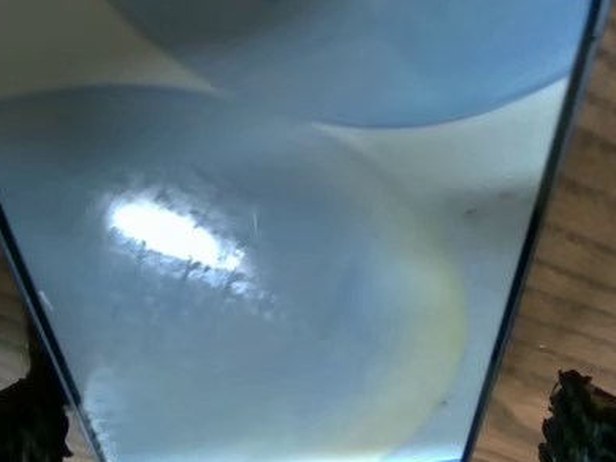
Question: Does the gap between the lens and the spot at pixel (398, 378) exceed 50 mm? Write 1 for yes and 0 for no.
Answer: 1

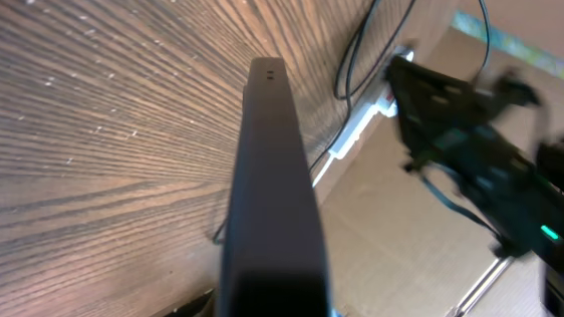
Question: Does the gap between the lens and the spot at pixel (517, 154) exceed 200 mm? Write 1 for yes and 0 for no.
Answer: 1

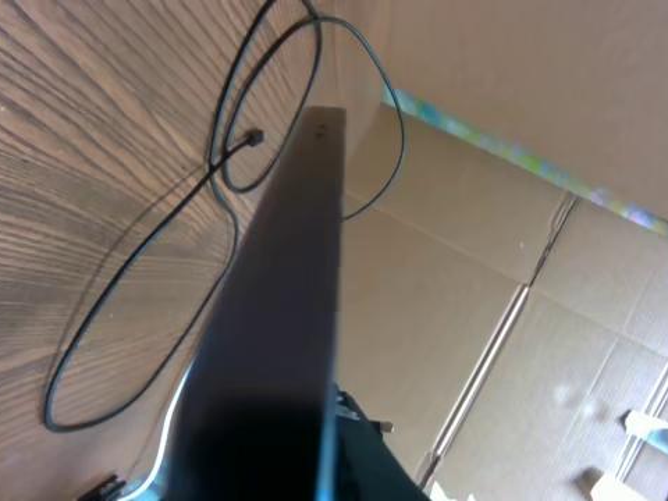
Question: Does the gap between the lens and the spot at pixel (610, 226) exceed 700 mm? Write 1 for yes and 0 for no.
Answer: 1

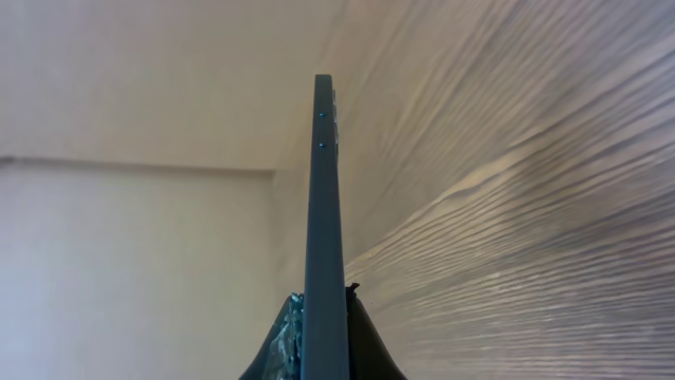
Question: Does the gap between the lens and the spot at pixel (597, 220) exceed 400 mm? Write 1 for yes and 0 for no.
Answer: 0

